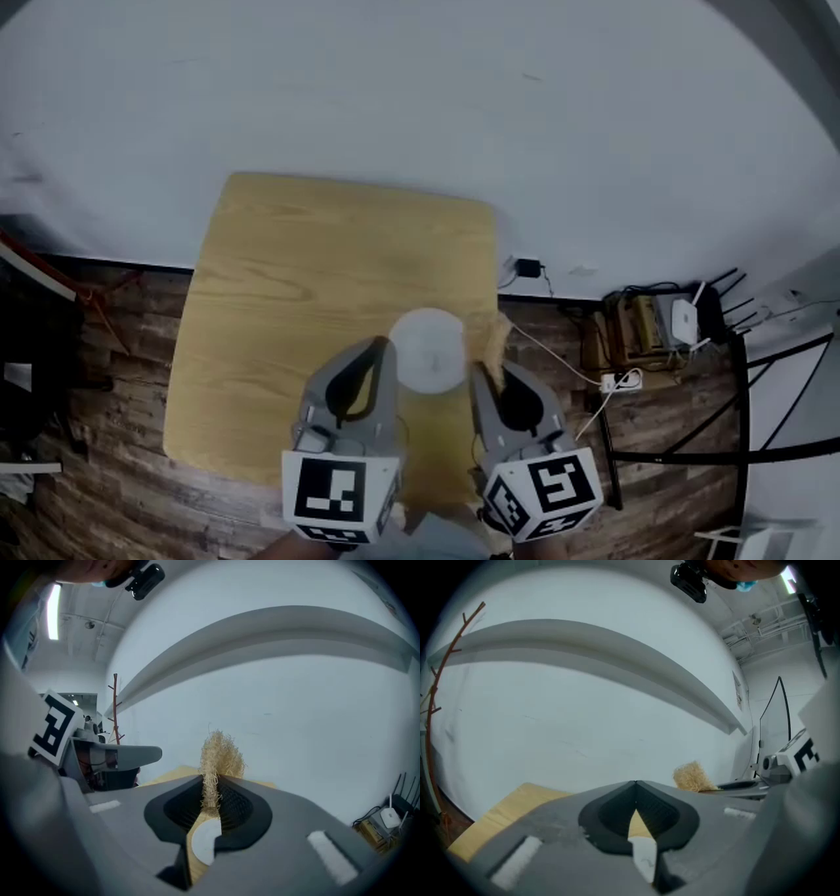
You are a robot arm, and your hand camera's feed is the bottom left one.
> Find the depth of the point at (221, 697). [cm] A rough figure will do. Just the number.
49
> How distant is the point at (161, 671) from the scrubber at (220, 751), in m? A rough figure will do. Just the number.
0.83
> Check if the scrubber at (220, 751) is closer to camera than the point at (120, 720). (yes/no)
yes
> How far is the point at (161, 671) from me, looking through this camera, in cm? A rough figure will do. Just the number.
68
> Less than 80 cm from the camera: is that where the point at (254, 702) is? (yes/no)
yes
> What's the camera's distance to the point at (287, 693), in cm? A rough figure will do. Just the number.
34
